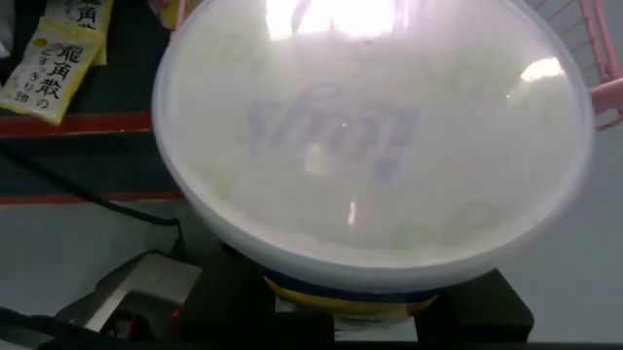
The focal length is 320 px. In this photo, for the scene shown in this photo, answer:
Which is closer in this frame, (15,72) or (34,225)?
(15,72)

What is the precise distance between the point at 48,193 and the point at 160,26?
2.301 ft

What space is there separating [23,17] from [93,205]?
1.868 ft

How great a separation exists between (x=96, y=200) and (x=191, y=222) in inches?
11.73

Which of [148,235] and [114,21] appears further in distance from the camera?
[148,235]

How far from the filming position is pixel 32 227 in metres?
1.012

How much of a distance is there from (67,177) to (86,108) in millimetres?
518

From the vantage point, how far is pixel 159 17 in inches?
23.78

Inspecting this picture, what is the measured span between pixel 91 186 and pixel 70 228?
17.0 centimetres

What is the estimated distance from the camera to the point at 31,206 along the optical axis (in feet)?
3.324

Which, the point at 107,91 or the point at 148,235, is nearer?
the point at 107,91

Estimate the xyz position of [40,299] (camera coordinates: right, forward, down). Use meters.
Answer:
(-0.821, 0.977, 0.378)

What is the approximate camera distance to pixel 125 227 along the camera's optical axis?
100.8 cm

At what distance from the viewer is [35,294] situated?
98.2 cm

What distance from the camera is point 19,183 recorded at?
0.972 meters

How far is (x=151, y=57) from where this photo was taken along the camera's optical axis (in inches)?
24.05

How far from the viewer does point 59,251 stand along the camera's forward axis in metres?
0.997

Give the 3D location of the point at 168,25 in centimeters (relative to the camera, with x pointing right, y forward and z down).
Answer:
(-26.6, 60.3, -28.7)

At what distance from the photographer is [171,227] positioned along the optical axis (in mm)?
996

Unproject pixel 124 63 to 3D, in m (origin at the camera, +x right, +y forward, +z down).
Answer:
(-0.353, 0.608, -0.216)

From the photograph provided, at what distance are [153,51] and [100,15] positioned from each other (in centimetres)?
12.3
